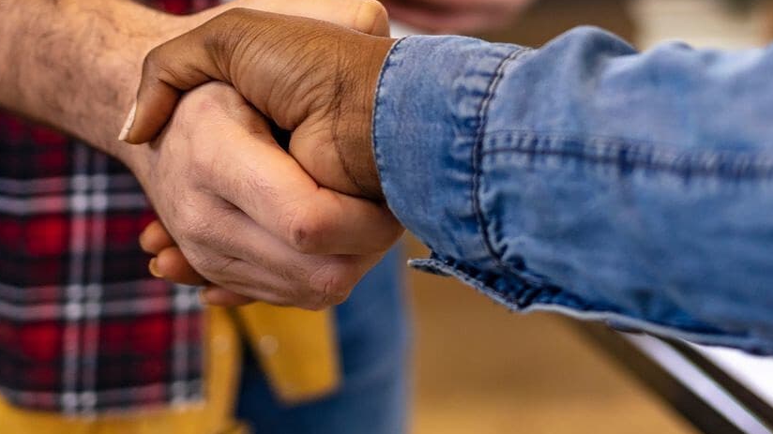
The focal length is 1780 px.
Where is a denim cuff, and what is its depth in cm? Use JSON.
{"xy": [437, 138], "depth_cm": 74.0}
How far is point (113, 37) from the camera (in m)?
0.888
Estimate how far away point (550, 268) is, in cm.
72.0
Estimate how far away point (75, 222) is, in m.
1.037
